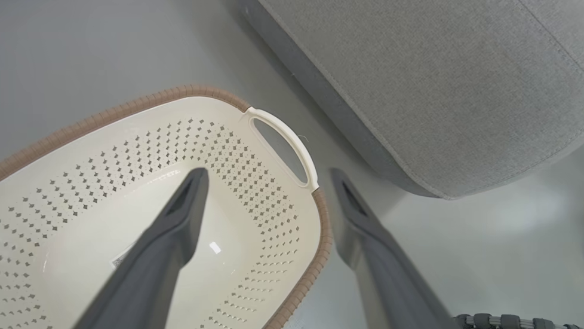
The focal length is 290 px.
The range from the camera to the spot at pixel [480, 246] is 0.54 m.
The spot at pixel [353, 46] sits 0.36 m from the camera.
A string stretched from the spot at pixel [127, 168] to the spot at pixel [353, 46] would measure 0.29 m.
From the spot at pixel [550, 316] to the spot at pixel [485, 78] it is 0.53 m.
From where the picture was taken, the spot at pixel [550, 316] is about 0.56 m away.
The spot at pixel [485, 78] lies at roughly 0.30 m from the camera.
